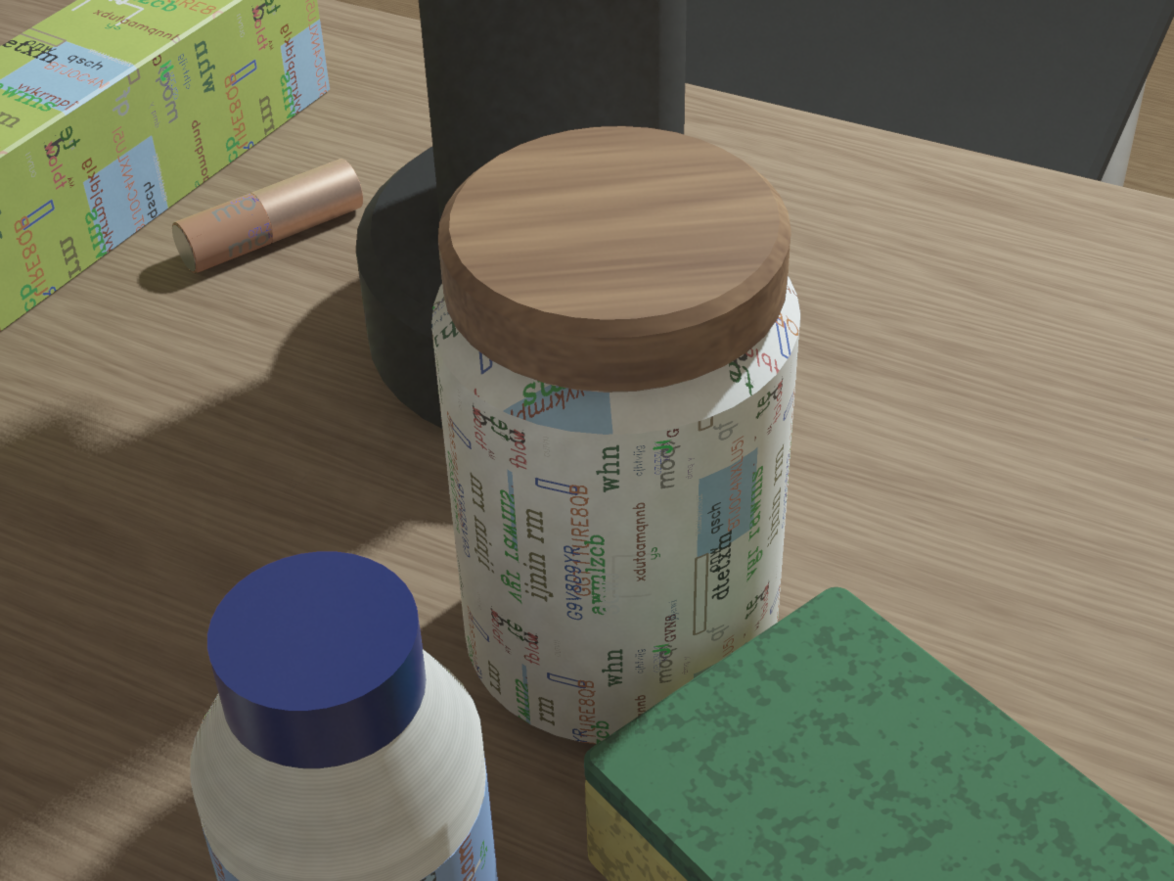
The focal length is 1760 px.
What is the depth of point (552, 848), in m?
0.33
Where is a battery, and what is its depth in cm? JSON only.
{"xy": [267, 215], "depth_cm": 46.2}
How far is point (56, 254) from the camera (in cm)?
45.3
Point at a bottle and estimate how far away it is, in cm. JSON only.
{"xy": [337, 735], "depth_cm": 24.4}
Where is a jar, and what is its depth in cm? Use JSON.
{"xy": [614, 417], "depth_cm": 28.4}
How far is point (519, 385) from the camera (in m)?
0.29
